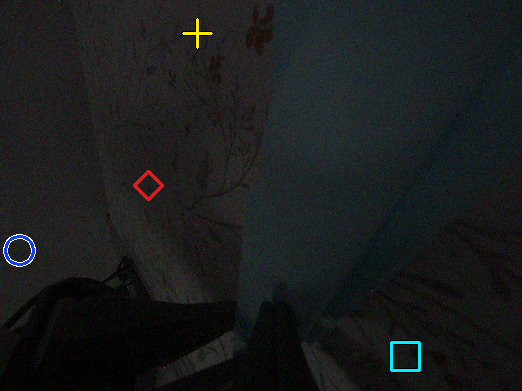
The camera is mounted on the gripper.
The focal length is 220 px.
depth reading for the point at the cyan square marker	2.5in
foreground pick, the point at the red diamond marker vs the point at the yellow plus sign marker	the point at the yellow plus sign marker
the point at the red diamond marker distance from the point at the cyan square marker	10.1in
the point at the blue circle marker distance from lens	21.4in
